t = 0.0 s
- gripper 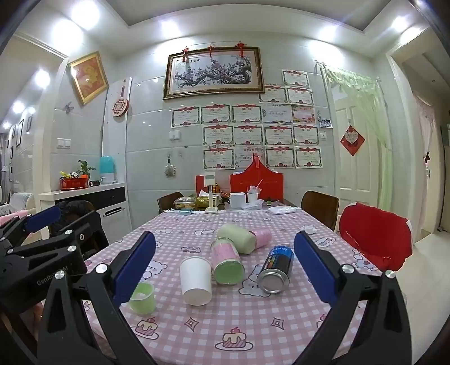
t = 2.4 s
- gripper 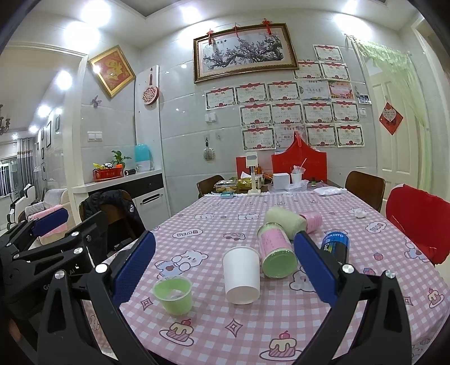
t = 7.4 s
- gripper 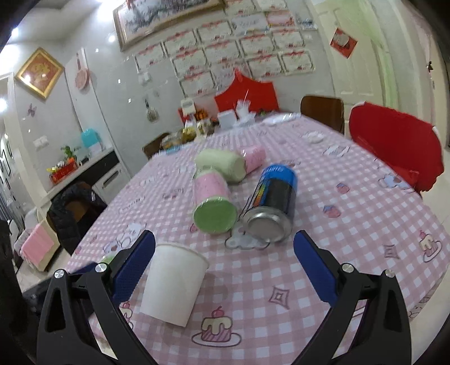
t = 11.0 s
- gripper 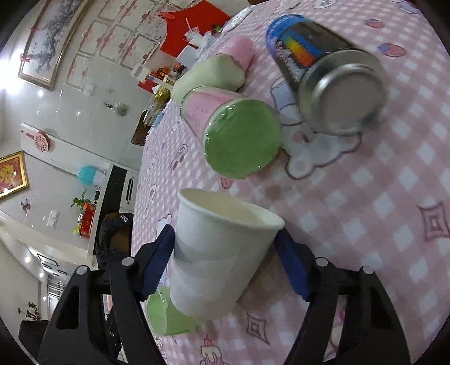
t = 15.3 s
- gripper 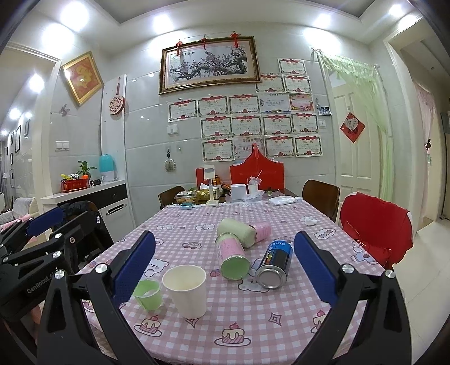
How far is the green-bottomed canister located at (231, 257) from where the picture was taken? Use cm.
34

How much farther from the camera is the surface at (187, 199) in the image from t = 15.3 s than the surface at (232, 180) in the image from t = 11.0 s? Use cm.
93

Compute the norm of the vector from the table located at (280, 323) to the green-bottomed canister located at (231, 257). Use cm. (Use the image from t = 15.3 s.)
17

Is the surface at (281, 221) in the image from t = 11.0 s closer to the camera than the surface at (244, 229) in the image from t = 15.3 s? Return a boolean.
True

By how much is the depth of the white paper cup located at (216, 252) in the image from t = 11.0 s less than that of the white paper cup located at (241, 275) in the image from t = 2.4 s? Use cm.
15

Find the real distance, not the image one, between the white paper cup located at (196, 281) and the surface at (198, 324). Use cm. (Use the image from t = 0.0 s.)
8

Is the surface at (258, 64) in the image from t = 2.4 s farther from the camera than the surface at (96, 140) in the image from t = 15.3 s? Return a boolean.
False

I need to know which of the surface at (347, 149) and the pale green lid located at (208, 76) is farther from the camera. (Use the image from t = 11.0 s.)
pale green lid located at (208, 76)

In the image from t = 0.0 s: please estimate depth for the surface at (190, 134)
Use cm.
149

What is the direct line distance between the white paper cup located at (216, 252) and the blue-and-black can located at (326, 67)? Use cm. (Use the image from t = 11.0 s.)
11

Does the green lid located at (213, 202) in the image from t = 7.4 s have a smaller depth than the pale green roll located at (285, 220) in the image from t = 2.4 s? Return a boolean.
True

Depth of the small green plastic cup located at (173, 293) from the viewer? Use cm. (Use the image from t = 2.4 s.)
25

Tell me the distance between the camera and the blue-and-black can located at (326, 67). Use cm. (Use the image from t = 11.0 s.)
6

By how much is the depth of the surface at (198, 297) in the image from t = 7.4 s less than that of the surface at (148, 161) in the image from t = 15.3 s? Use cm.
136

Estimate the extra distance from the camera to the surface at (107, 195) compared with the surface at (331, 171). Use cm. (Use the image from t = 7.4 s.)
93

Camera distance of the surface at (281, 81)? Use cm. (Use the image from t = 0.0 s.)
138

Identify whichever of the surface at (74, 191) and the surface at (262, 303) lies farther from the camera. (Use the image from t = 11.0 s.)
surface at (74, 191)

